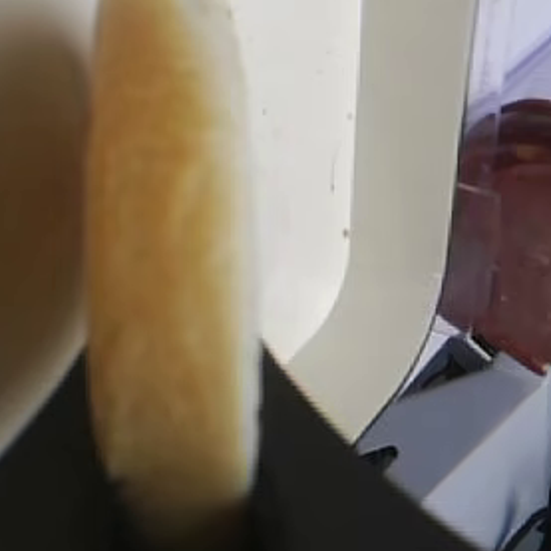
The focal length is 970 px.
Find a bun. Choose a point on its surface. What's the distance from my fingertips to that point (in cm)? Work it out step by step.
Where the fingertips would meet: pixel (177, 390), depth ≈ 12.1 cm
Bun: pixel (174, 339), depth ≈ 7.7 cm
Forward = object depth − fingertip depth = 7.7 − 12.1 = -4.4 cm
Right of the fingertips ≈ -0.1 cm
Down from the fingertips ≈ -1.4 cm
Total distance = √(forward² + right² + down²) = √((-4.4)² + (-0.1)² + (-1.4)²) = 4.6 cm
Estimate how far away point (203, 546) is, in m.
0.081
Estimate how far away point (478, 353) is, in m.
0.414
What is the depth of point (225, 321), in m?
0.078
